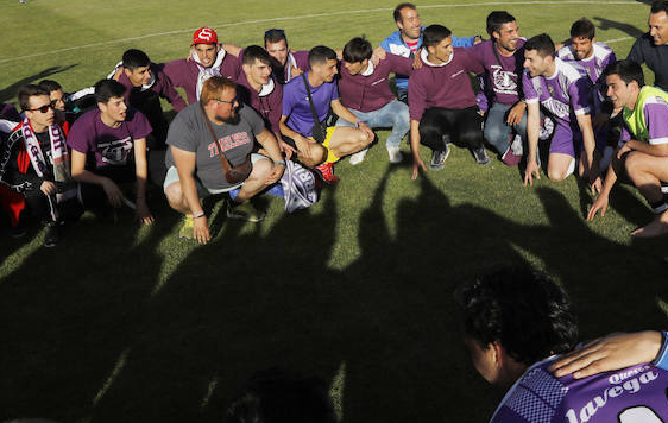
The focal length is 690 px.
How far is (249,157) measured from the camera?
764 centimetres

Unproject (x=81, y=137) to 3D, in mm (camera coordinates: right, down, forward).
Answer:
(-2644, -787, 7656)

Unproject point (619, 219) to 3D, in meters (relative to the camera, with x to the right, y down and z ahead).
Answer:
(2.82, 0.08, 6.58)

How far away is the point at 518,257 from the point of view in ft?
19.9

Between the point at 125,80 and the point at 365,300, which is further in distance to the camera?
the point at 125,80

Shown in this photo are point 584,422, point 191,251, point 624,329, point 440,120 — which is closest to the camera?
point 584,422

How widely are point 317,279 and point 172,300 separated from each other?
4.12 ft

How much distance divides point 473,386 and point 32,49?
20.7m

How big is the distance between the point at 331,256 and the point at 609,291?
8.44 ft

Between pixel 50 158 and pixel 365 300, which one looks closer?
pixel 365 300

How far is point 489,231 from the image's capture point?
6653mm

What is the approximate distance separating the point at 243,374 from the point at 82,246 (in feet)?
10.6

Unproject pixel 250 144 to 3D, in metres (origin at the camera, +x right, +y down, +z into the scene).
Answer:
(-0.88, -0.72, 7.53)

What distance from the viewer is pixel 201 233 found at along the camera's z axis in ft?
23.2

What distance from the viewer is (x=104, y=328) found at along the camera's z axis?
5896 millimetres

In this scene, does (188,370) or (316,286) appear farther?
(316,286)

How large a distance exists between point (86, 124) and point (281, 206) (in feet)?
7.28

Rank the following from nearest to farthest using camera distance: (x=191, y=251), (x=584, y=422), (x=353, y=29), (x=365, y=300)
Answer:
1. (x=584, y=422)
2. (x=365, y=300)
3. (x=191, y=251)
4. (x=353, y=29)

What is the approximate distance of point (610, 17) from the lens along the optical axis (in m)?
16.2

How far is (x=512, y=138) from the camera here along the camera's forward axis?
844 cm

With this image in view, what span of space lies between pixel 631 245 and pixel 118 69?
665 cm

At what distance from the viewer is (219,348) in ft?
17.6

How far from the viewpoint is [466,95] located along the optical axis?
28.9ft
